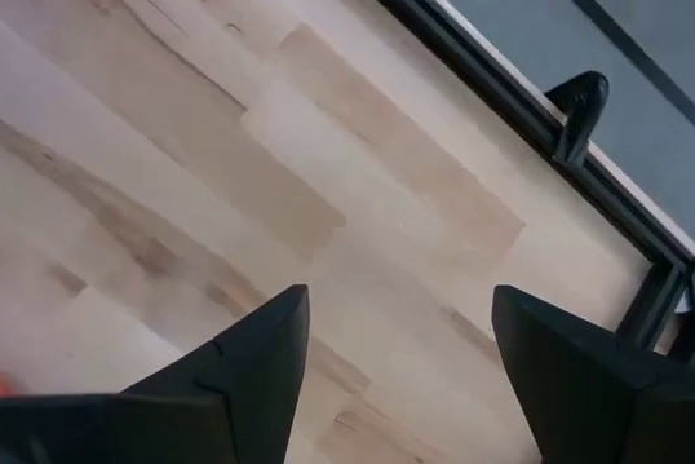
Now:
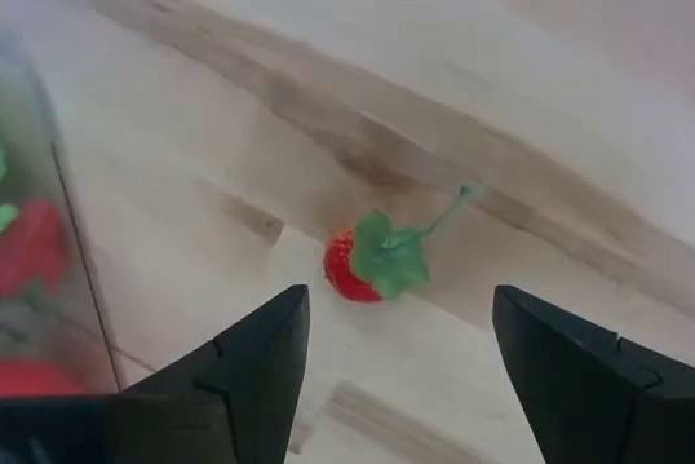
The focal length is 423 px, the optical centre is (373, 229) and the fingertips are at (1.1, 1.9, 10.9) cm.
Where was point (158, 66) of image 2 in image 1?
[34, 183]
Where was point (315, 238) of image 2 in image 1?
[107, 295]
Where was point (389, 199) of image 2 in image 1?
[154, 281]
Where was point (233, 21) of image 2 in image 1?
[92, 175]
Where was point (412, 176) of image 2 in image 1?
[171, 271]
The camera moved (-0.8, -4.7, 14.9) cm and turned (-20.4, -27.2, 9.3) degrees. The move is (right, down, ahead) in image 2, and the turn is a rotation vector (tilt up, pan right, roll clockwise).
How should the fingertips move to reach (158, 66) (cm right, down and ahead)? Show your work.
Match in image 1: (34, 183)
Lens distortion: small
Corrected for the turn = (34, 183) rotated by (20.4, 27.2, -9.3) degrees = (261, 80)
Shift in x = 261 - 158 = 103 px
Pixels from centre = 261 - 373 = -112 px
Depth = (focal length × move right - pixels from centre × move ahead) / shift = (423 × (-0.8) - (-112) × 14.9) / 103 = (-338.4 - (-1668.8)) / 103 = 1330.4 / 103 = 12.9 cm
Right of the camera = (x - centre x) × depth / focal length = (158 - 373) × 12.9 / 423 = -6.6 cm
Down from the camera = (y - centre y) × depth / focal length = (66 - 229) × 12.9 / 423 = -5.0 cm
Offset = (right, down, depth) - fingertips = (-6.6, -5.0, 12.9) - (1.1, 1.9, 10.9) = (-7.7, -6.9, 2.0) cm
Is that point where the fingertips would close? no
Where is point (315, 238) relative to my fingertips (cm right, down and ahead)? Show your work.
Match in image 1: (107, 295)
Lens distortion: small
Corrected for the turn = (107, 295) rotated by (20.4, 27.2, -9.3) degrees = (338, 163)
Shift in y = 163 - 238 = -75 px
Pixels from centre = 163 - 229 = -66 px
Depth = (focal length × move down - pixels from centre × move ahead) / shift = (423 × (-4.7) - (-66) × 14.9) / (-75) = (-1988.1 - (-983.4)) / (-75) = -1004.7 / (-75) = 13.4 cm
Right of the camera = (x - centre x) × depth / focal length = (315 - 373) × 13.4 / 423 = -1.8 cm
Down from the camera = (y - centre y) × depth / focal length = (238 - 229) × 13.4 / 423 = 0.3 cm
Offset = (right, down, depth) - fingertips = (-1.8, 0.3, 13.4) - (1.1, 1.9, 10.9) = (-2.9, -1.6, 2.5) cm
Is that point where the fingertips would close? no
